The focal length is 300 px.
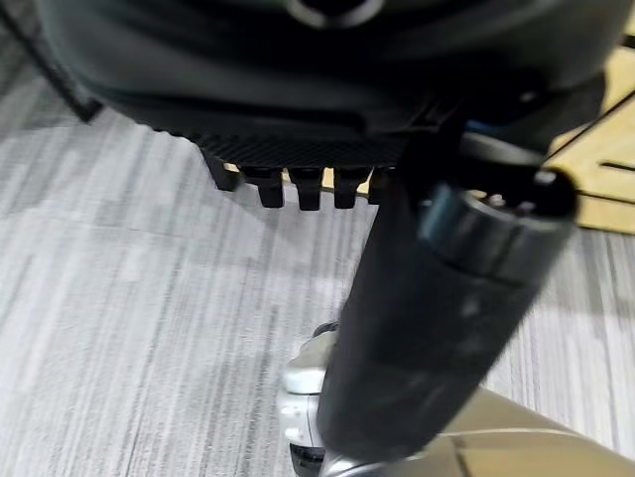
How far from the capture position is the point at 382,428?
76 mm

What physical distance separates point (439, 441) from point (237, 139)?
0.145 m

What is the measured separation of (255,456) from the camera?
54.7 cm

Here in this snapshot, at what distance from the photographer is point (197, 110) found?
0.048m

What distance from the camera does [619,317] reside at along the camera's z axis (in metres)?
0.706

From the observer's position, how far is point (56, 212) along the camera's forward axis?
631 mm

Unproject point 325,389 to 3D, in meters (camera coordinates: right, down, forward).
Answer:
(-0.002, 0.040, 0.088)

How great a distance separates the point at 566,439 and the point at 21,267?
872mm

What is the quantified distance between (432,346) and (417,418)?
0.91 inches

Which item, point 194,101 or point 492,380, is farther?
point 492,380

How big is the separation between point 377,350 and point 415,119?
46 millimetres

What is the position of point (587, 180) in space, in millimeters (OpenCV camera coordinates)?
(474, -134, 559)

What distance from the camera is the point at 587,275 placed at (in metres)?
0.727

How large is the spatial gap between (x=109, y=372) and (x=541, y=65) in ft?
2.400

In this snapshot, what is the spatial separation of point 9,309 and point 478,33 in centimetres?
85.3

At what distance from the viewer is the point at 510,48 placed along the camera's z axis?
0.131ft

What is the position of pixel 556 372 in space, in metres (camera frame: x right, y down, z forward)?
(0.482, 0.260, 0.651)

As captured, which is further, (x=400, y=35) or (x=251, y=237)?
(x=251, y=237)

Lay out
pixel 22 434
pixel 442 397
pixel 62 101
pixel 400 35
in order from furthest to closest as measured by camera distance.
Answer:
pixel 62 101 > pixel 22 434 > pixel 442 397 > pixel 400 35

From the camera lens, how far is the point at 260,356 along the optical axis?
0.594 meters

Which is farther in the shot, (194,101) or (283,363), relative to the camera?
(283,363)

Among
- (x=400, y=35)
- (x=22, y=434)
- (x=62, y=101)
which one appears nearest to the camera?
(x=400, y=35)

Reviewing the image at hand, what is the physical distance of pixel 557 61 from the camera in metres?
0.042
